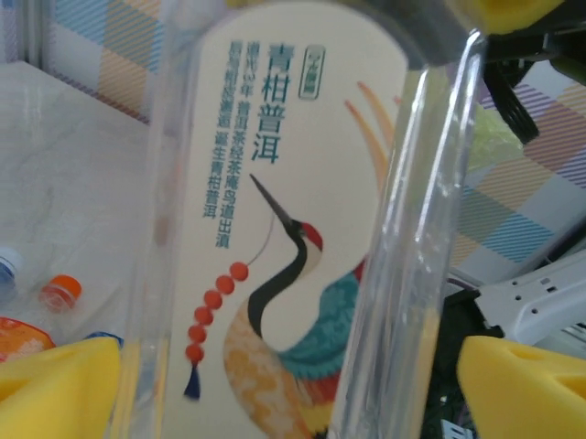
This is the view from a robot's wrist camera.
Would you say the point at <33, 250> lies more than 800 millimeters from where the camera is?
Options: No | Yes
No

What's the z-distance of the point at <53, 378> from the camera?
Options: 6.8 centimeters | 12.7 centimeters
6.8 centimeters

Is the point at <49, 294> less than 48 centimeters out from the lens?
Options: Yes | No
Yes

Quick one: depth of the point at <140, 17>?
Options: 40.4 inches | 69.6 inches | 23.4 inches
23.4 inches

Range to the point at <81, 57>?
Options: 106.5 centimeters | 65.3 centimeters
65.3 centimeters

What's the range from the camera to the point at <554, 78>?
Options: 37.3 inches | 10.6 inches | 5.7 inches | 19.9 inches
19.9 inches

